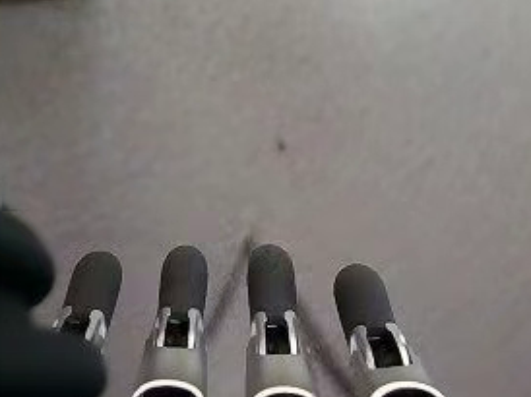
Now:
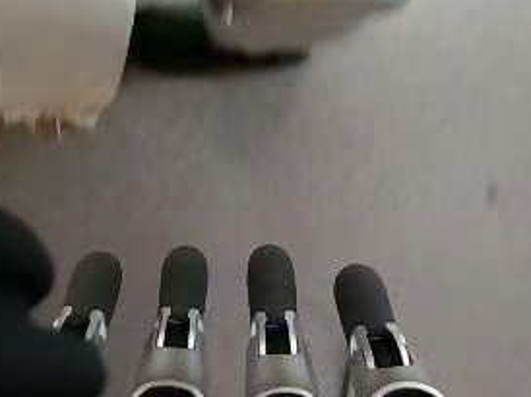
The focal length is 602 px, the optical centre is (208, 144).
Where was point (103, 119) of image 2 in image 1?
out of view
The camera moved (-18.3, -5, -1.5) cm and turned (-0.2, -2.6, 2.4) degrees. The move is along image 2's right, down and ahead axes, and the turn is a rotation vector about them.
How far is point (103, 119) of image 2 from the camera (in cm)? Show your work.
In image 1: out of view, so can't triangulate
Depth by eye ≈ 56.1 cm
